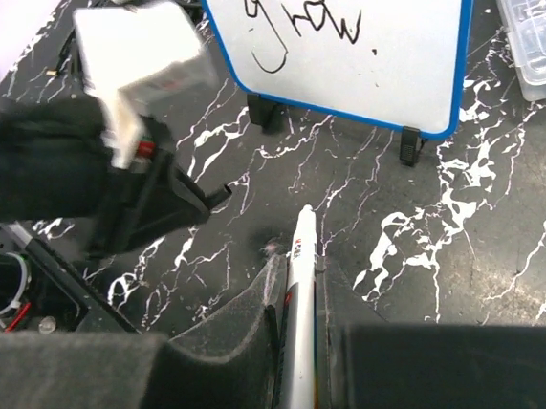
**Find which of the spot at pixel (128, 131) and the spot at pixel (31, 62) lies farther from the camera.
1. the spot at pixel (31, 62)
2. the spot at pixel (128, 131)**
1

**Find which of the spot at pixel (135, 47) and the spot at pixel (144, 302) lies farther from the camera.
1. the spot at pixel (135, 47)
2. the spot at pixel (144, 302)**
2

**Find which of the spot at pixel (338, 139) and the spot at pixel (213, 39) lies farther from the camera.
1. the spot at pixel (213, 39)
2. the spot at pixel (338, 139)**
1

